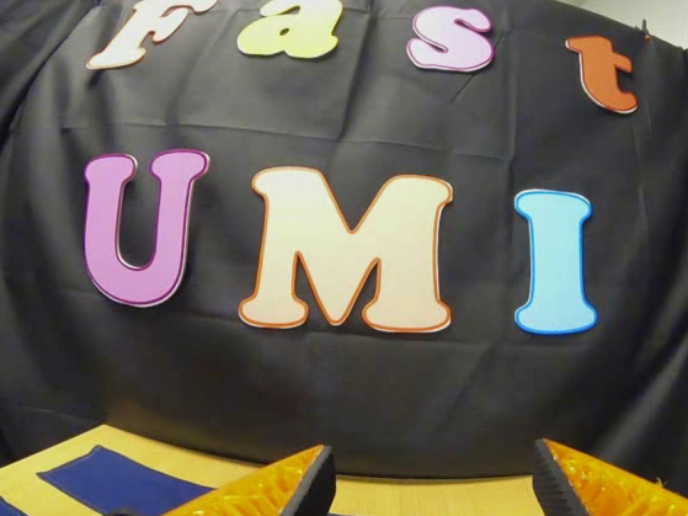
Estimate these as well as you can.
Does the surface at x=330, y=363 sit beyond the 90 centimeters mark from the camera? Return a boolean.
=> False
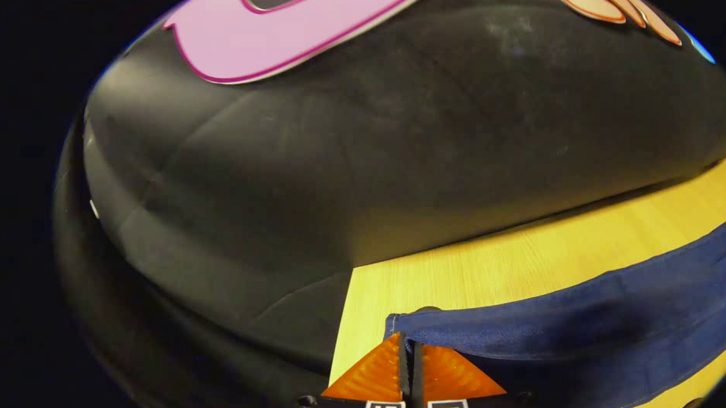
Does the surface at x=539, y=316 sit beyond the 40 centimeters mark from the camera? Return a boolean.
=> False
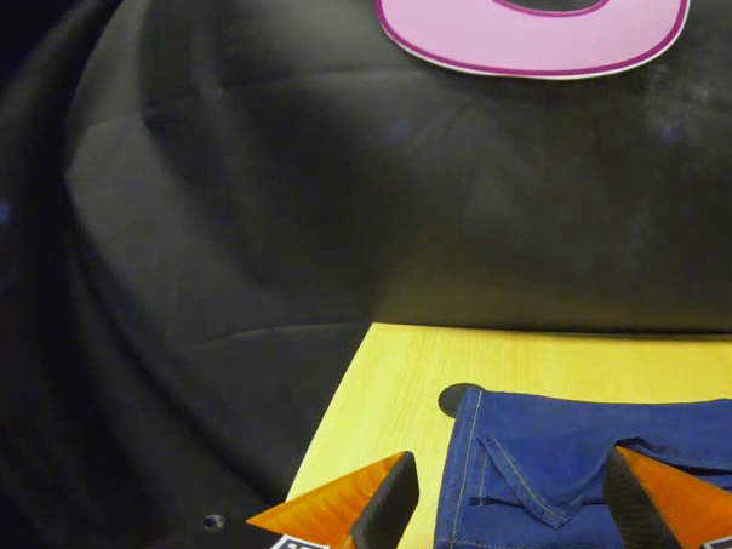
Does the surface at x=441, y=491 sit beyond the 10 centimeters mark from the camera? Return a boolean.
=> True
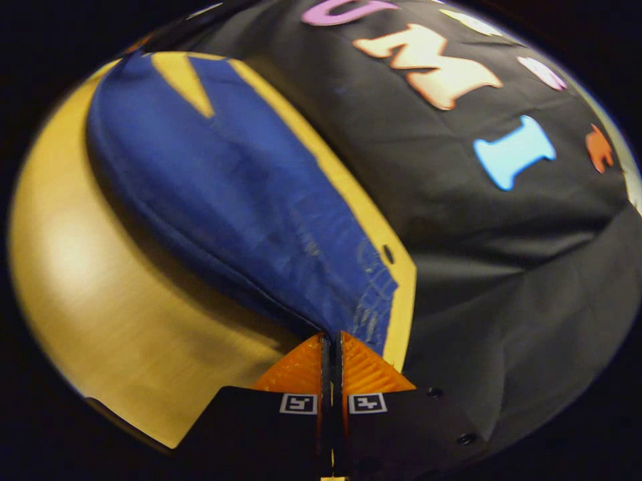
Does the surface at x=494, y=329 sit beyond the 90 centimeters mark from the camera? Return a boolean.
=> False
